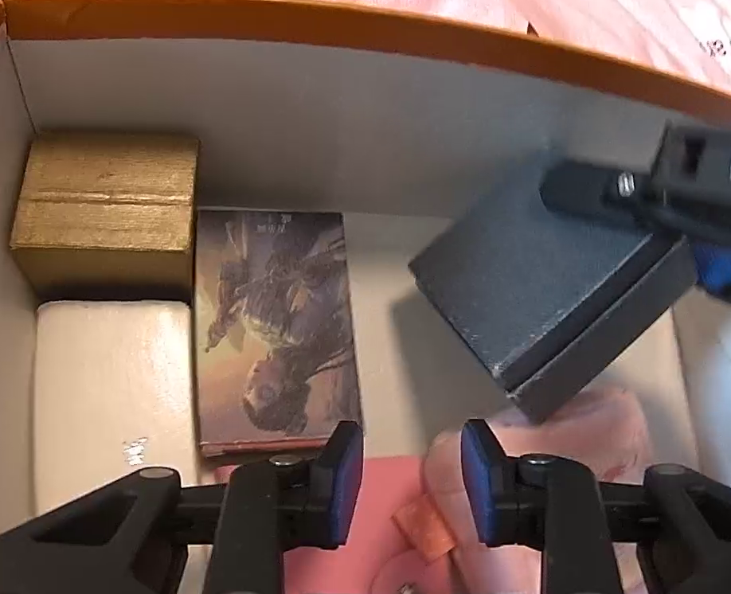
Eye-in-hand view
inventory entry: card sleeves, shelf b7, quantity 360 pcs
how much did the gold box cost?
can't tell from the photo
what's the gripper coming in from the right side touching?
a dark grey box
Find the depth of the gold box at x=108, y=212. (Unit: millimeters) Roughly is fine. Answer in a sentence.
Its depth is about 167 mm.
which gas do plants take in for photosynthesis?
carbon dioxide
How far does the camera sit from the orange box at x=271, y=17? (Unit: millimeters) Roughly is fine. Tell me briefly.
Depth: 146 mm.
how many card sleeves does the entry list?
the entry lists 360 pcs of card sleeves.
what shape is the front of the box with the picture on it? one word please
rectangular
